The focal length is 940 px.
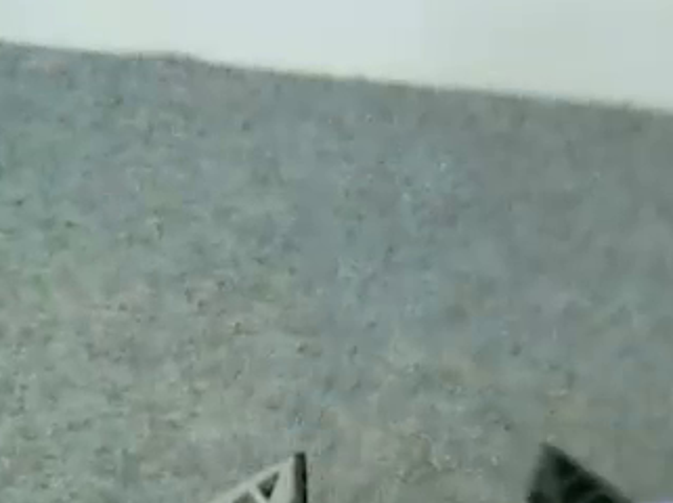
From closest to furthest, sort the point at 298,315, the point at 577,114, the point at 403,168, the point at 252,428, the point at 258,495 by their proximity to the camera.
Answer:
1. the point at 258,495
2. the point at 252,428
3. the point at 298,315
4. the point at 403,168
5. the point at 577,114

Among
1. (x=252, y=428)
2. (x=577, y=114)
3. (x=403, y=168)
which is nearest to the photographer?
(x=252, y=428)

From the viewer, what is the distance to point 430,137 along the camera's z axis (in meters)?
0.542

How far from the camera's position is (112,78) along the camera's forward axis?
55.1 cm

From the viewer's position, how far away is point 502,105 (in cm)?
56.7

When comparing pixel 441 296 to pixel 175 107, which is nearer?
pixel 441 296

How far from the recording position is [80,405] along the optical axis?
0.404 meters

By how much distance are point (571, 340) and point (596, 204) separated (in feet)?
0.328

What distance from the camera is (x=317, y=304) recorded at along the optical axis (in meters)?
0.452

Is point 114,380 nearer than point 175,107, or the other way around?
point 114,380

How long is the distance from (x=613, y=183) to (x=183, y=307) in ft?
0.822

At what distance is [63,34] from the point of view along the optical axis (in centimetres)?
56.4

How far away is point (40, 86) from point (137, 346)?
190 mm

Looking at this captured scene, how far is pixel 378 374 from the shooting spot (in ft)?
1.403

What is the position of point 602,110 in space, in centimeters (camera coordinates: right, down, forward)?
(16.1, -8.5, 57.3)

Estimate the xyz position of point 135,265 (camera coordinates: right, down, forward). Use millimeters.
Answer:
(-96, 7, 460)

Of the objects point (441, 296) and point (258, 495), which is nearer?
point (258, 495)

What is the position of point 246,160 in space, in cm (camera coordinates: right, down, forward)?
(-4.8, -4.8, 51.6)

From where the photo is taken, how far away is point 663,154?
0.551m

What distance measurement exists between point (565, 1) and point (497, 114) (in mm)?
72

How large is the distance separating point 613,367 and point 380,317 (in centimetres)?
11.3

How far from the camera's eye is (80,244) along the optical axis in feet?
1.527

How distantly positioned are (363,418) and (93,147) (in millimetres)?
214
